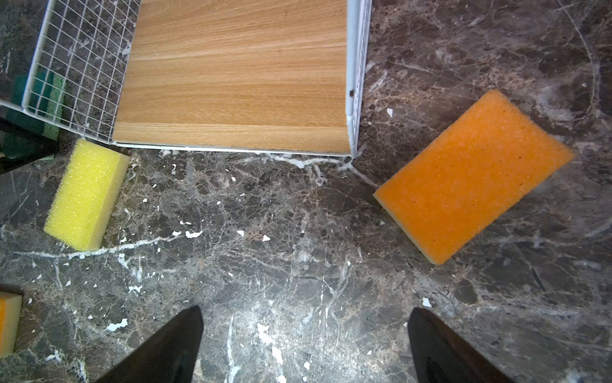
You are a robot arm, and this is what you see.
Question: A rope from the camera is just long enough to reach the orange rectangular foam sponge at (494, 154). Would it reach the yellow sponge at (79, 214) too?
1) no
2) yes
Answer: 1

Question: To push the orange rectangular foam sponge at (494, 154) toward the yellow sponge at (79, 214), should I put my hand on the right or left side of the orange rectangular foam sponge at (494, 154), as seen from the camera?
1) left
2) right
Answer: 2

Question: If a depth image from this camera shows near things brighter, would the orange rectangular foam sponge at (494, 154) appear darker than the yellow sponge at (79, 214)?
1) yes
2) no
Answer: 2

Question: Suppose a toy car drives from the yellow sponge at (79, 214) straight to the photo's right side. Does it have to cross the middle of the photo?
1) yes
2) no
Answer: 1

